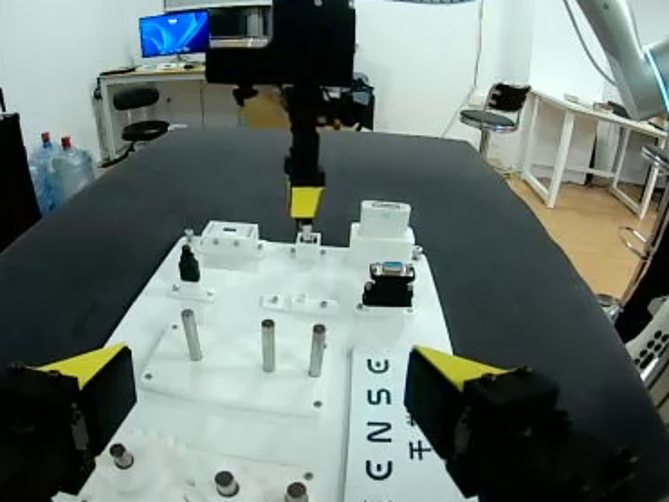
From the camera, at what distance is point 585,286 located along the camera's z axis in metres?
0.361

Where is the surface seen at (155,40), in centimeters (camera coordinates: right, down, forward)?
(-141.0, -171.2, 250.1)

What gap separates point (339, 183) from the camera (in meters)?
0.562

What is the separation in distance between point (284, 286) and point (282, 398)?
0.123 meters

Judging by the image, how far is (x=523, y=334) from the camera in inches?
11.67

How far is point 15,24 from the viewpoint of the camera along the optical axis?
4.202 feet

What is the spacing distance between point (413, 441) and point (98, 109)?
292.1 centimetres

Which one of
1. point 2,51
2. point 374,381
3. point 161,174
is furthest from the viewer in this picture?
point 2,51

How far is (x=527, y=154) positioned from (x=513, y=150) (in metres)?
0.148

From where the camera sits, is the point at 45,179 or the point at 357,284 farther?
the point at 45,179

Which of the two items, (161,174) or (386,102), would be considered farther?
(386,102)

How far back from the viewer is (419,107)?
3.023 m

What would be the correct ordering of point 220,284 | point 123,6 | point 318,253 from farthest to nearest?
point 123,6 > point 318,253 > point 220,284

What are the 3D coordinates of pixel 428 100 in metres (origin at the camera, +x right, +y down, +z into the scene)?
(0.834, -1.244, 2.990)

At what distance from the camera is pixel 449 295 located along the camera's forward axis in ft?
1.125

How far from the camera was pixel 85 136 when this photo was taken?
2.181 meters

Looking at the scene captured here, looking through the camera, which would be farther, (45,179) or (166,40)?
(166,40)

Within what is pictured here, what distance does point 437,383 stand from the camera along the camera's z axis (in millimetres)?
96

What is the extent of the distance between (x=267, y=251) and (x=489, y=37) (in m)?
3.207

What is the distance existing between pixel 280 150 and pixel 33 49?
2083 millimetres

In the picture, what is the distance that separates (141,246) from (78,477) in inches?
13.87

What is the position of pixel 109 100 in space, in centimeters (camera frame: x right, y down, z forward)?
(-165.5, -111.2, 230.3)

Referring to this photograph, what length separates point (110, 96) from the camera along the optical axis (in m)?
2.329
